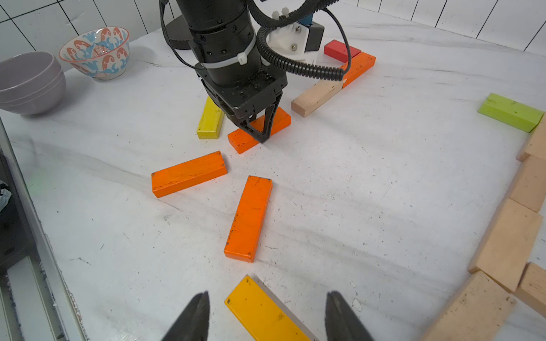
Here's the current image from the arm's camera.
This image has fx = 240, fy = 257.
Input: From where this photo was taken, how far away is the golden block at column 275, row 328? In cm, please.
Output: ~19.7 centimeters
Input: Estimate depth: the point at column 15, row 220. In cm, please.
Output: ~27.2 centimeters
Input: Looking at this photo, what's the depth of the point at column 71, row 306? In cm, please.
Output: ~22.8 centimeters
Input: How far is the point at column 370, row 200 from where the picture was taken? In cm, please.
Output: ~27.6 centimeters
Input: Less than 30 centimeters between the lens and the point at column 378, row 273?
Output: yes
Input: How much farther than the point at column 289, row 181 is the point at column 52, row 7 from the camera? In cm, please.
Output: ~14.9 centimeters
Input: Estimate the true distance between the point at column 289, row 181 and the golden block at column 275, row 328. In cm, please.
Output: ~14.6 centimeters
